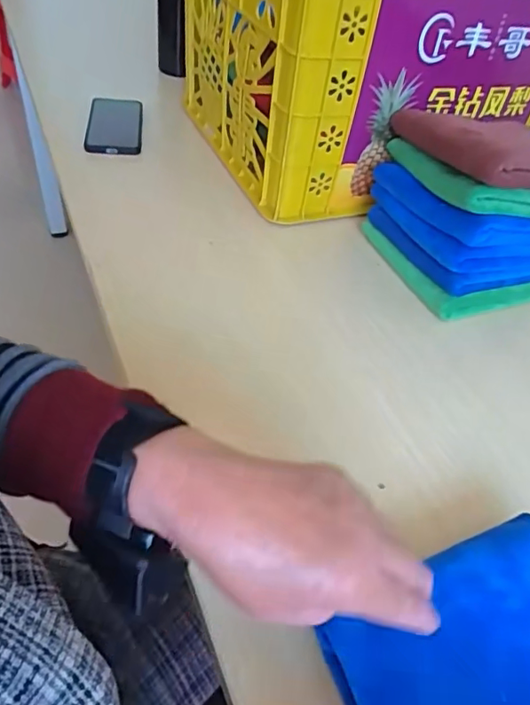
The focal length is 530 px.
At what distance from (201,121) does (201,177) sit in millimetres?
179

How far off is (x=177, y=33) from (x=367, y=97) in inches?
21.87

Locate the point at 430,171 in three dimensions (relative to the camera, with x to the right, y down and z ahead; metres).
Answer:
(0.181, -0.200, 0.557)

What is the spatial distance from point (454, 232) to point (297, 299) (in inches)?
7.58

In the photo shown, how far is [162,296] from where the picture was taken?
2.177 feet

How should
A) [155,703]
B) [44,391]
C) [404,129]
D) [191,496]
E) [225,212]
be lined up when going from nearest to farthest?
[191,496]
[44,391]
[155,703]
[404,129]
[225,212]

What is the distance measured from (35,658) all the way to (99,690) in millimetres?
30

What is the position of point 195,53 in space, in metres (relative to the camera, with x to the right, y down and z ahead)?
(-0.108, -0.476, 0.811)

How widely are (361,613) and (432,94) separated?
1.911 feet

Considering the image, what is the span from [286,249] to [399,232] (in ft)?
0.450

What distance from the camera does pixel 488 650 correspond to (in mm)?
311

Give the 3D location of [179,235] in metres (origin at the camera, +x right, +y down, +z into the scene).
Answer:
(-0.111, -0.157, 0.691)

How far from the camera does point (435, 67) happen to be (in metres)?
0.589

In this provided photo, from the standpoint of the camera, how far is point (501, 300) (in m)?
0.587

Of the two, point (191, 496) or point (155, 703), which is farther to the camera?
point (155, 703)

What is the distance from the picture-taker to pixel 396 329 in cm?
56.8

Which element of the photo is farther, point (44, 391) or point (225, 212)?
point (225, 212)

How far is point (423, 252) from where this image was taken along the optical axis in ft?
1.870

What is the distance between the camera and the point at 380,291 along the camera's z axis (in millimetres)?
602

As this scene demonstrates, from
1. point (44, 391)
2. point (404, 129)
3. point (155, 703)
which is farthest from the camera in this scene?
point (404, 129)

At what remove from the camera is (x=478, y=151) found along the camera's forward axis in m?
0.494

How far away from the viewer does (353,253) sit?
64.0 centimetres

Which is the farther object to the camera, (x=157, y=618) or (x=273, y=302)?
(x=273, y=302)
